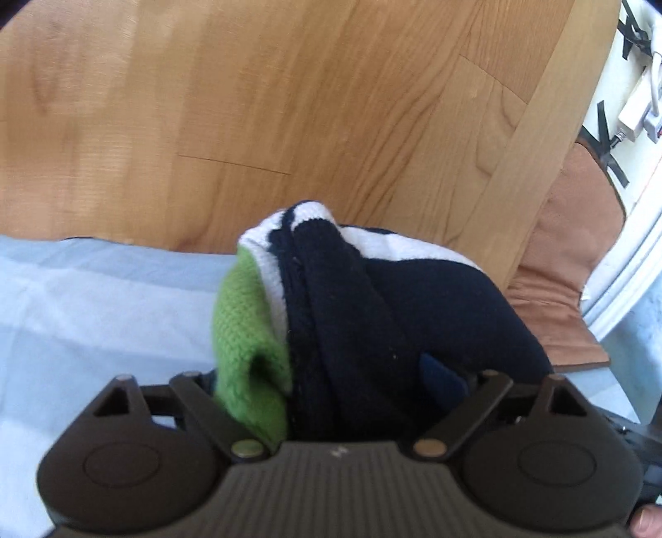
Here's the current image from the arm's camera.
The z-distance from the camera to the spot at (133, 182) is 8.6 inches.
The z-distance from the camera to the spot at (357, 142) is 9.9 inches.
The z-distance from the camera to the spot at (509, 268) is 14.2 inches.
